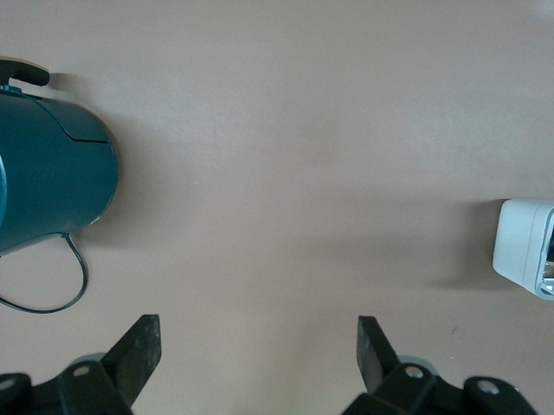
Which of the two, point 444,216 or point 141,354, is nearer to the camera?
point 141,354

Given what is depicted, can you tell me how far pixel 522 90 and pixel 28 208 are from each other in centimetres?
77.4

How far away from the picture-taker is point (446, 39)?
0.566 meters

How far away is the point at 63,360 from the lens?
66.6 cm

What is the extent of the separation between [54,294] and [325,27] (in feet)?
2.297

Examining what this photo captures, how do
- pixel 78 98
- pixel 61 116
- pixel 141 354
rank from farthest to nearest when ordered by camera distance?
pixel 78 98 > pixel 61 116 > pixel 141 354

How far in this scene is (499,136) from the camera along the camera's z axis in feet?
1.943

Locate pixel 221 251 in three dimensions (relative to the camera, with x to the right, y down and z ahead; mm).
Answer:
(-109, 75, 627)

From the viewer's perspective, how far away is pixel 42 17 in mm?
561

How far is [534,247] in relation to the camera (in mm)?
518

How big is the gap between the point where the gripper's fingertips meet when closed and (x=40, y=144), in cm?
40.7

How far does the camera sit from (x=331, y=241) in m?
0.623

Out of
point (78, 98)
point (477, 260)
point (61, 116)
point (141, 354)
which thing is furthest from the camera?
point (477, 260)

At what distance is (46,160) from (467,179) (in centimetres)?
66.2

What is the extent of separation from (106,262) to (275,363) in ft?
1.256

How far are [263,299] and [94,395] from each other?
56.3 centimetres

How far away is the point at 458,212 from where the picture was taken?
2.014 feet

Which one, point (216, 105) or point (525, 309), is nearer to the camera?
point (216, 105)

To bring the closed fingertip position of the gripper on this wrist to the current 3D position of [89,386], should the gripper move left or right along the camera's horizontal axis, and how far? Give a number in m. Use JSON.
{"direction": "left", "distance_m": 0.046}

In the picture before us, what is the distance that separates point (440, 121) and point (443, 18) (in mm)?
169

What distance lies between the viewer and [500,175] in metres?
0.603

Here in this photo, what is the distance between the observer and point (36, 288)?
0.640 m

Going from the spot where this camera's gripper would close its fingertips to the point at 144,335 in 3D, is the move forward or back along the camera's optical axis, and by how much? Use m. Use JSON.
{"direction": "back", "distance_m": 0.029}

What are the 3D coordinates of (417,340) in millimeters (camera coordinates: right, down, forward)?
(271, 254, 656)

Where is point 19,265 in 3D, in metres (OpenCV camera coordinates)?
(-0.495, 0.104, 0.632)

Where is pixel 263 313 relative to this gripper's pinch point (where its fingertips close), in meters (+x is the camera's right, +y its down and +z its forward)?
(-0.021, 0.135, 0.482)
